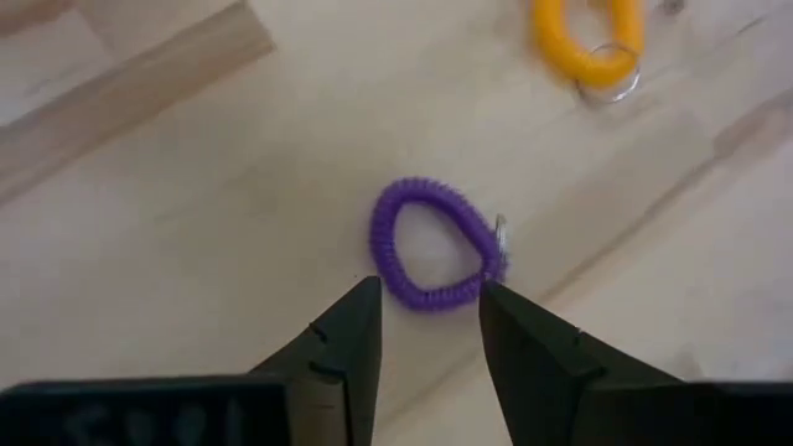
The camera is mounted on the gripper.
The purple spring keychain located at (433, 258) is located 5.0cm from the end effector's fingertips.
